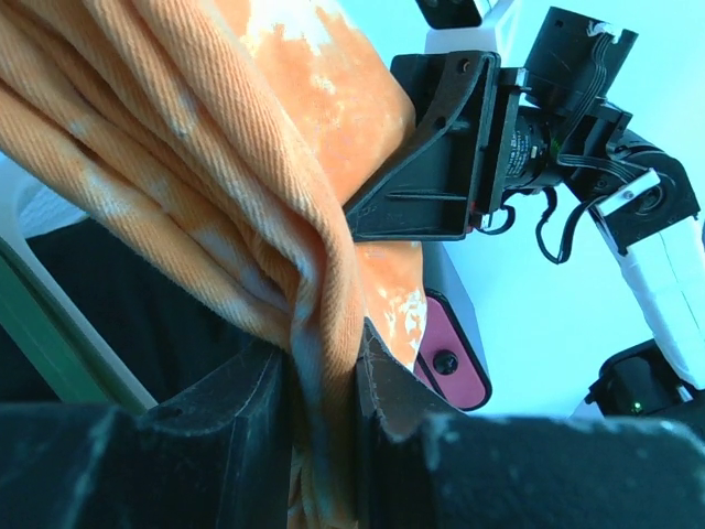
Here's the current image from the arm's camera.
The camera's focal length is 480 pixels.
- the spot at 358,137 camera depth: 211 millimeters
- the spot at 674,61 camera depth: 624 millimeters
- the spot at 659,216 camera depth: 336 millimeters
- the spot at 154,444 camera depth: 40 millimeters
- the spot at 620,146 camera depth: 323 millimeters
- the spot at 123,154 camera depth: 102 millimeters
